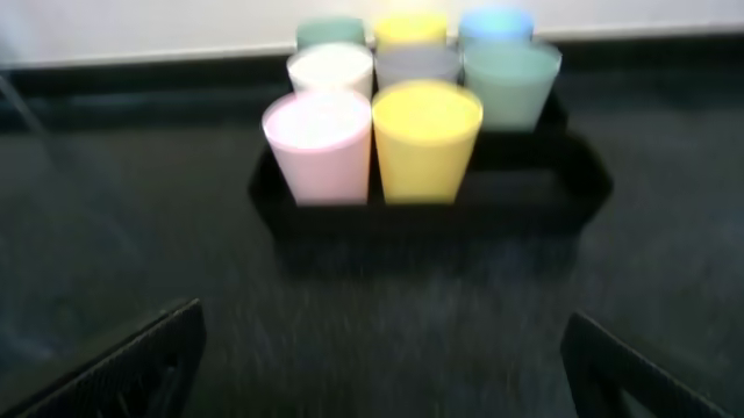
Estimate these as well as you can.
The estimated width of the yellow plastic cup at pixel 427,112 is 7 centimetres.
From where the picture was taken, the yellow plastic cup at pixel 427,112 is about 28 centimetres away.
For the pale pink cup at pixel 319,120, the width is 7 centimetres.
